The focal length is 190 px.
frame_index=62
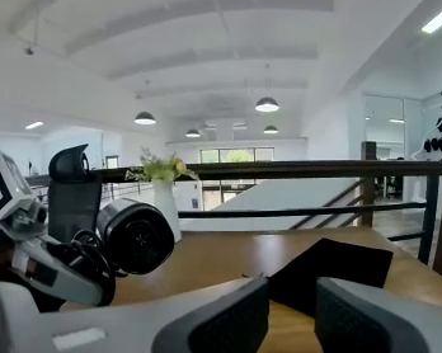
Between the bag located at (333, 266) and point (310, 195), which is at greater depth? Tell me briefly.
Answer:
Point (310, 195), by depth.
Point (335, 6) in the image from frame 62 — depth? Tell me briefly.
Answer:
Point (335, 6) in the image from frame 62 sits about 228 cm away.
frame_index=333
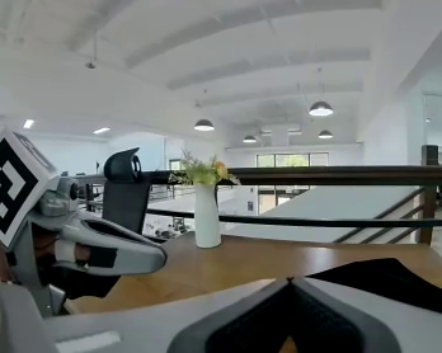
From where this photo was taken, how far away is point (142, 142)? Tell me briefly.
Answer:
That's 592 cm.
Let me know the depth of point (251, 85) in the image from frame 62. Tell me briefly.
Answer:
About 511 cm from the camera.
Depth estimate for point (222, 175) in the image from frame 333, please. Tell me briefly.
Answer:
The depth is 73 cm.
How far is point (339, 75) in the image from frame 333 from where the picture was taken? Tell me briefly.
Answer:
It's roughly 379 cm from the lens.
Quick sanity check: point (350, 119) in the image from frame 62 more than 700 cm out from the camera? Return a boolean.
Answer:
false
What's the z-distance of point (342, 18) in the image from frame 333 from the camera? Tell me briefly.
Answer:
It's roughly 237 cm from the lens.
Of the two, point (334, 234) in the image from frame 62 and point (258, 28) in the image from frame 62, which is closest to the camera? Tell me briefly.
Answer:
I'd say point (334, 234) in the image from frame 62.
